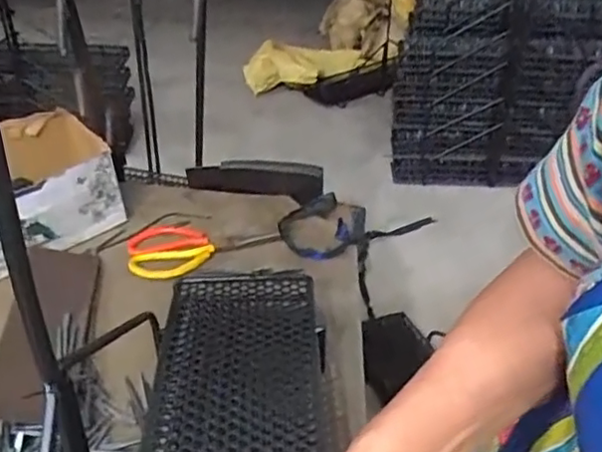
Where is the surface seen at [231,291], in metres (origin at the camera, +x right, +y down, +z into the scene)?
(-0.072, 0.067, 0.638)

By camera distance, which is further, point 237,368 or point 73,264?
point 73,264

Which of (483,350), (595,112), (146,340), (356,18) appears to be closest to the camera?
(595,112)

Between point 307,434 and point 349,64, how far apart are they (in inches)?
80.88

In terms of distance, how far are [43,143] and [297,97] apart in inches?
61.96

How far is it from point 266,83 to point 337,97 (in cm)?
28.1

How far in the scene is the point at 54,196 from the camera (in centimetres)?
74.0

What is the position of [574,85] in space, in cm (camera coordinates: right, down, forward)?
(72.6, -37.4, 166.9)

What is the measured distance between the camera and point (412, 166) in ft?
5.984

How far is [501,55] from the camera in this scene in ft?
5.279

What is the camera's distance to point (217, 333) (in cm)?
58.5

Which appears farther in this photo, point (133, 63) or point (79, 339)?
point (133, 63)

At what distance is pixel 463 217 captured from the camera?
169.8 cm

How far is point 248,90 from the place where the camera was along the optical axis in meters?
2.305

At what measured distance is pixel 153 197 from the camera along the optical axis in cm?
87.9

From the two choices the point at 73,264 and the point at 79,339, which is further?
the point at 73,264

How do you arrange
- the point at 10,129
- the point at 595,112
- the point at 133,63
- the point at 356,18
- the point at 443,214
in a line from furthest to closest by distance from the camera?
the point at 356,18, the point at 133,63, the point at 443,214, the point at 10,129, the point at 595,112

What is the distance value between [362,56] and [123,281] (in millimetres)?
1834

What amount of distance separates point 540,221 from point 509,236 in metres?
1.267

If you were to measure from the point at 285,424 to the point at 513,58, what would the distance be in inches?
53.96

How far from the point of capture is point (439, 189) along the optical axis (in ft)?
6.035

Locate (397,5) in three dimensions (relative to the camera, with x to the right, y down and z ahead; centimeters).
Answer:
(30.6, -70.1, 198.4)

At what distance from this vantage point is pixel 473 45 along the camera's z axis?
1.615 m
